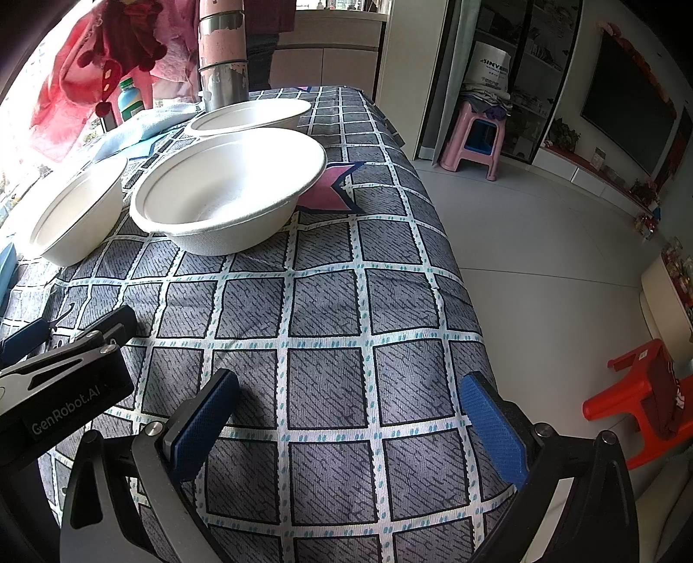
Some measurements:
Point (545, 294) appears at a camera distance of 149.5cm.
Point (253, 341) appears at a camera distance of 20.4cm.
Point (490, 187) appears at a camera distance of 221.3cm.
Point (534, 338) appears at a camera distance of 129.3cm.
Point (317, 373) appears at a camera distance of 19.3cm.
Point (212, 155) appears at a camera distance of 27.5cm.
